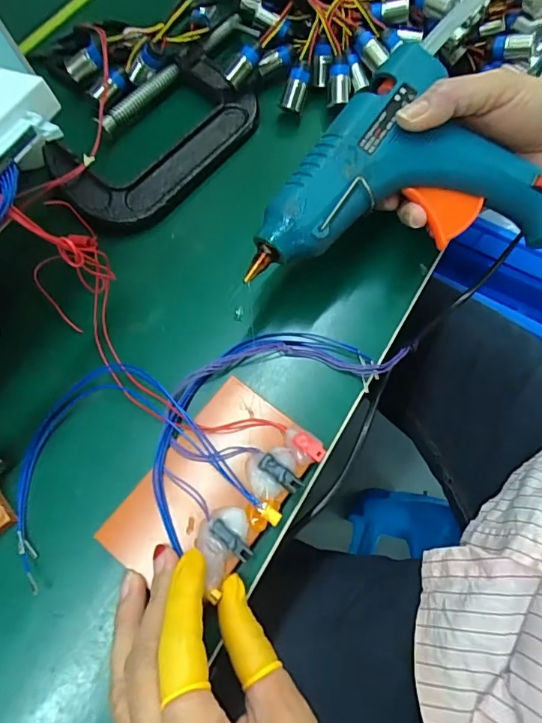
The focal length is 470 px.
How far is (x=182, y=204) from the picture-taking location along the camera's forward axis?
13.75 inches

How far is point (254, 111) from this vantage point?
369 mm

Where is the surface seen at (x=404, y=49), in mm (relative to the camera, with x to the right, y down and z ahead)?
(82, -191, 283)

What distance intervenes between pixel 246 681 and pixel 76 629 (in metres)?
0.107

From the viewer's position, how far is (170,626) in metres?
0.215

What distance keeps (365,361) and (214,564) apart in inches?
5.88

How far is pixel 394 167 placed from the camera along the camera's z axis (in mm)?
278

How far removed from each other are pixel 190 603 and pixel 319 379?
0.493ft

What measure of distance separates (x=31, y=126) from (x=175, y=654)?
0.248 meters

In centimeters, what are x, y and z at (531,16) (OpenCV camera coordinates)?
(21.3, -28.1, 37.4)

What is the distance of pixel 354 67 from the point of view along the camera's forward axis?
14.44 inches

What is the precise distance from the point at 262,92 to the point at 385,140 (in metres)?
0.163

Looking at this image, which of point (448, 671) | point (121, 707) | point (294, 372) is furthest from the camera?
point (448, 671)

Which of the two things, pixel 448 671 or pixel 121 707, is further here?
pixel 448 671

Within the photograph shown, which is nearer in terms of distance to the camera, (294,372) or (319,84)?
(294,372)

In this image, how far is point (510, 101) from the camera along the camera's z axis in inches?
10.64

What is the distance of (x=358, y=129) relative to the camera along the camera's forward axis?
27.5 cm

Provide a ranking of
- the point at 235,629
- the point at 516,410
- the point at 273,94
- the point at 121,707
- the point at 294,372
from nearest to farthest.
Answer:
the point at 121,707 → the point at 235,629 → the point at 294,372 → the point at 273,94 → the point at 516,410

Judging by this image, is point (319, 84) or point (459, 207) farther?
point (319, 84)

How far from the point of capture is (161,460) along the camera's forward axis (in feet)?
0.904

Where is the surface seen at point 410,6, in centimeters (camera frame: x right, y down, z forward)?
(10.8, -27.4, 35.6)

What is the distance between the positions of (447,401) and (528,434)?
0.081 m

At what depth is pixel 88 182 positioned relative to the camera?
0.343m
